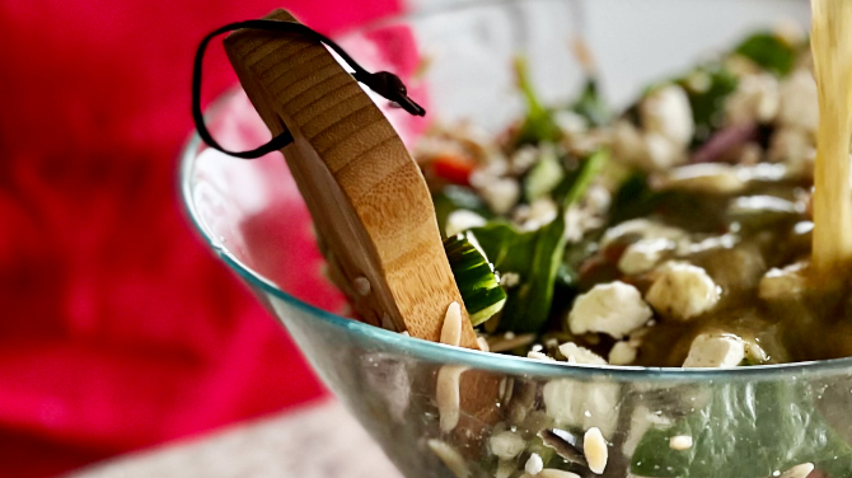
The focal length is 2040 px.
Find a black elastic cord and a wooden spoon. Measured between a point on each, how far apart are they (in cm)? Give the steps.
Black elastic cord: pixel (307, 33), depth ≈ 51.6 cm
Wooden spoon: pixel (365, 204), depth ≈ 49.9 cm
Difference in the image plane ≈ 4.5 cm
Depth difference = 51.6 − 49.9 = 1.7 cm
Distance = √(difference in the image plane² + depth difference²) = √(4.5² + 1.7²) = 4.8 cm
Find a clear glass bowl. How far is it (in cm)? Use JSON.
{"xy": [730, 417], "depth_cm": 48.2}
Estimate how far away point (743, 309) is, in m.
0.525
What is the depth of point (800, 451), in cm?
49.1
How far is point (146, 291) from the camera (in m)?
0.773
